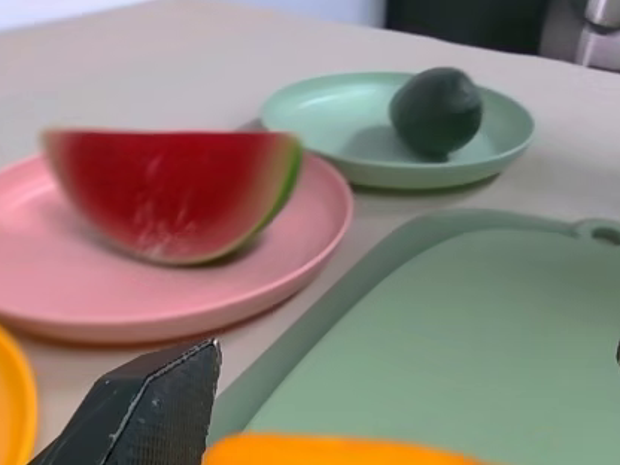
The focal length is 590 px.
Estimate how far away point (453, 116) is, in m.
0.379
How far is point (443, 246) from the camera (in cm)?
31.0
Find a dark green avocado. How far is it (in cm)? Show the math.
Position in the image: (434, 111)
Edge pixels: (402, 146), (469, 80)
Apparent size = √((469 − 402)² + (146 − 80)²) = 94 px
Physical size ≈ 6.0 cm
Depth = focal length × physical size / apparent size = 590 × 6.0 / 94 = 37.7 cm
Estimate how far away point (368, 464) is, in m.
0.126
